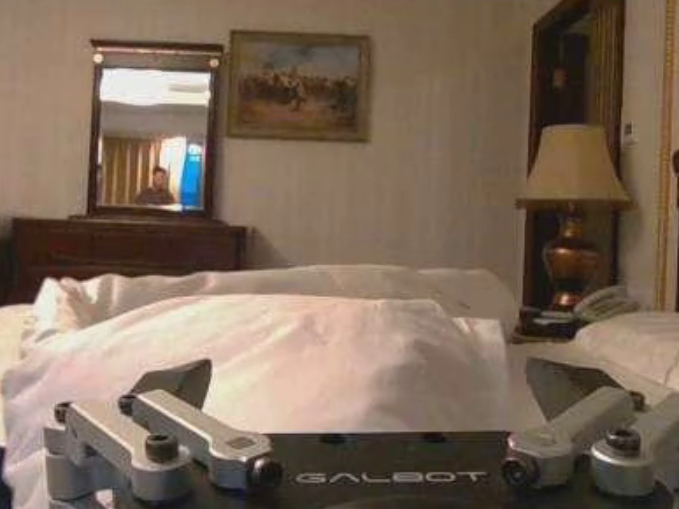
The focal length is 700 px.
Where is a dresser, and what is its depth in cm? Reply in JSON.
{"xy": [81, 248], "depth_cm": 322.7}
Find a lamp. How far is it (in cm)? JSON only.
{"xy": [572, 178], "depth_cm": 243.3}
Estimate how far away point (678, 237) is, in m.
2.085
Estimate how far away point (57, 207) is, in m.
3.659
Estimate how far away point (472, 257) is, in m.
3.737
